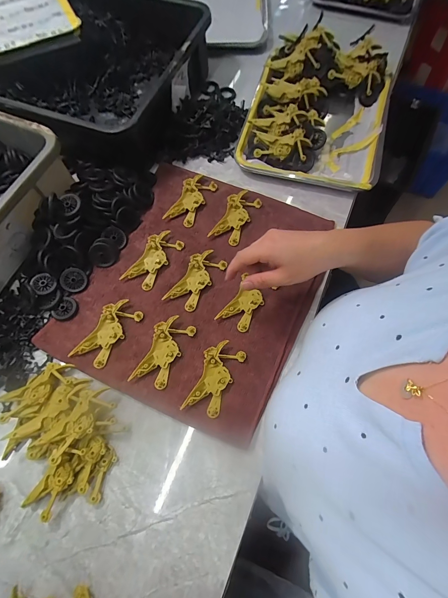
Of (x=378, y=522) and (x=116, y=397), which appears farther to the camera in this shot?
(x=116, y=397)

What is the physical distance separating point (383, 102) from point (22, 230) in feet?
2.31

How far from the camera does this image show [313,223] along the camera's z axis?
493mm

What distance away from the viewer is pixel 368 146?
543 mm

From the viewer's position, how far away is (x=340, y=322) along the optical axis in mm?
304

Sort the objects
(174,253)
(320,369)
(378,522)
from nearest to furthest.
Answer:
(378,522) → (320,369) → (174,253)

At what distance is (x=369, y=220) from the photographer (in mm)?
1095

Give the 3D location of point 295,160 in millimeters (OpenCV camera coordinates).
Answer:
(136, -253, 537)

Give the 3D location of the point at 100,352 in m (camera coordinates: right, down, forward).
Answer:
(-0.173, 0.079, 0.416)

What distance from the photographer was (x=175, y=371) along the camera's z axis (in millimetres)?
396

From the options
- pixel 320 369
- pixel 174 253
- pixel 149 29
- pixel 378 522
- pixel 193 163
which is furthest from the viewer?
pixel 149 29

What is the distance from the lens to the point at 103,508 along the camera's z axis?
346 millimetres

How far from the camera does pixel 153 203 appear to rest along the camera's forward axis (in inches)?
20.71

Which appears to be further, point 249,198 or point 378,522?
point 249,198

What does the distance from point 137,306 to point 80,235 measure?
140 millimetres

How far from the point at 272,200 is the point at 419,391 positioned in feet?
1.32

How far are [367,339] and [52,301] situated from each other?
0.44 m

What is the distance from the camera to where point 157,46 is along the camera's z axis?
2.216 feet

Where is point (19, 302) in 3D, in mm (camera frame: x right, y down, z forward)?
(-305, 8, 461)

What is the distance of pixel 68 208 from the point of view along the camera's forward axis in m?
0.45

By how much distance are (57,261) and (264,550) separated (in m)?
0.59

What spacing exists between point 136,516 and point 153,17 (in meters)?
0.89

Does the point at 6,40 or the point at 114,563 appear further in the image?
the point at 6,40
